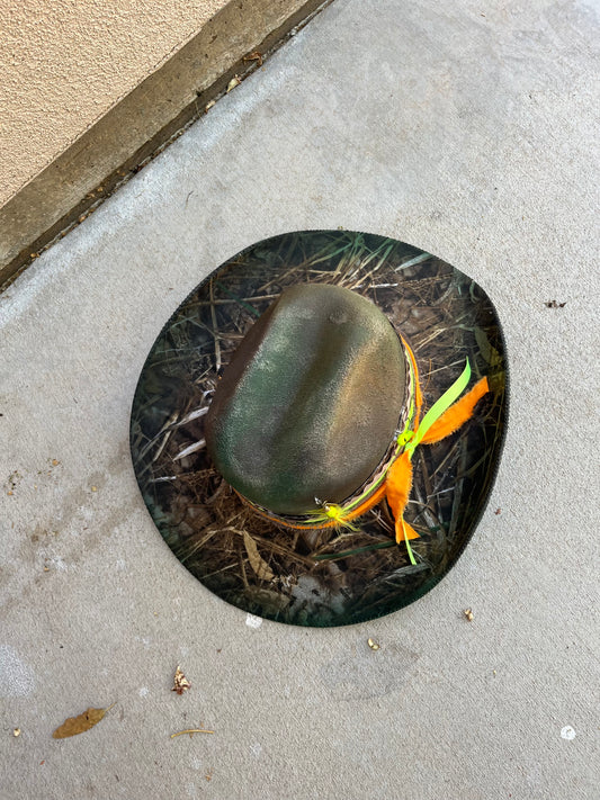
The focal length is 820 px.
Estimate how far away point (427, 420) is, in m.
0.72
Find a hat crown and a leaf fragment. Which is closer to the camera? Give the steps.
Hat crown: pixel (307, 401), depth ≈ 63.3 cm
Leaf fragment: pixel (80, 722), depth ≈ 87.7 cm
Depths: 63.3 < 87.7
Closer to the camera: hat crown
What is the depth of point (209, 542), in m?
0.80
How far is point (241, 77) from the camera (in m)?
1.01
